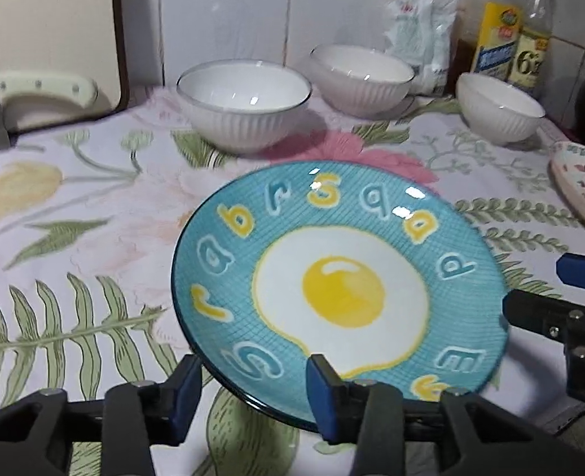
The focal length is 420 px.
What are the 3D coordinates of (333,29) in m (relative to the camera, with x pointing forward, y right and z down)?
(0.490, 0.056, -0.265)

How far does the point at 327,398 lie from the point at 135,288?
0.182 metres

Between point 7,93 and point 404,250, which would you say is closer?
point 404,250

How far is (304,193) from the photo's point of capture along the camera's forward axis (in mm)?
300

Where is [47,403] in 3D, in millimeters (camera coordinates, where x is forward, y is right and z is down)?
(81, -56, 38)

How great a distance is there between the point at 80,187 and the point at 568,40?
2.645 ft

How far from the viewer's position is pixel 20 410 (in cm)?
7.7

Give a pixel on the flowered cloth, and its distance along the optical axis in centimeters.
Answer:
(49, 234), 28.1 centimeters

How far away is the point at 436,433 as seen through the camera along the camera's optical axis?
8.9 centimetres

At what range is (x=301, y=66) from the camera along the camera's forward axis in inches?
20.28

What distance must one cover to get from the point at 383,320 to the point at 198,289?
11.1cm

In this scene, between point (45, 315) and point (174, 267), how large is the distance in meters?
0.097

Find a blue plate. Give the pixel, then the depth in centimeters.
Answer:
(337, 291), 25.9 centimeters

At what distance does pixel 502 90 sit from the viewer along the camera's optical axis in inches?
19.44

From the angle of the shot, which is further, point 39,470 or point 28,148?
point 28,148

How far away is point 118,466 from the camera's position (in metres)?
0.062

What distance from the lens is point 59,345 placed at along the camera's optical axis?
0.711 ft

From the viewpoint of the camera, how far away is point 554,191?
41.7 cm

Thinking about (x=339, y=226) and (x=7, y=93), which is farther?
(x=7, y=93)
